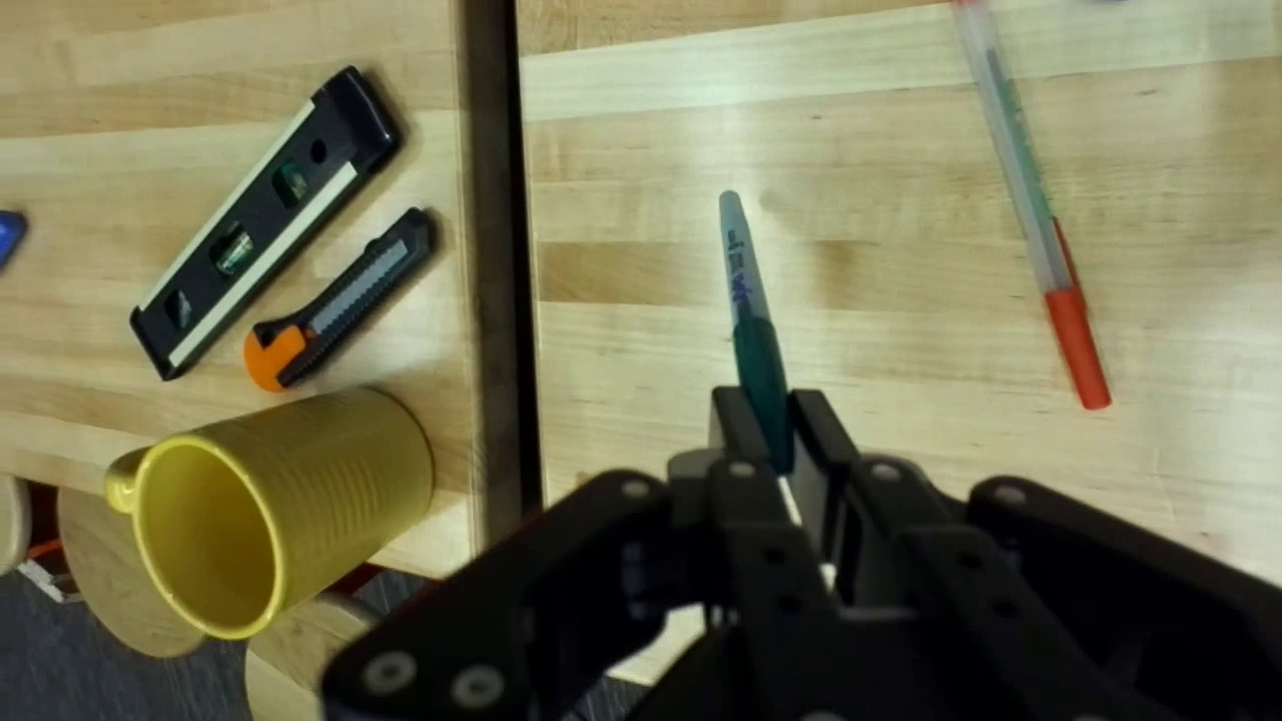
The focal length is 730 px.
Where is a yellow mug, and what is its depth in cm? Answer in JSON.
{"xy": [268, 497], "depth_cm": 28.2}
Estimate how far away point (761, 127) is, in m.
0.284
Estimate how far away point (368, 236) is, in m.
0.365
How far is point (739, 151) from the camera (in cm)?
28.9
